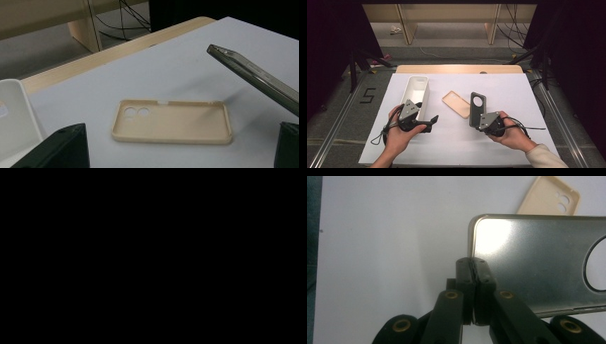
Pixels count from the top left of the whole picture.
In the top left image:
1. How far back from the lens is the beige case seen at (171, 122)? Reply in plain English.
Looking through the camera, the beige case seen at (171, 122) is about 32.8 cm away.
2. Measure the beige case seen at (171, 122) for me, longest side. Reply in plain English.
Measured along its longest side, the beige case seen at (171, 122) is about 17.1 cm.
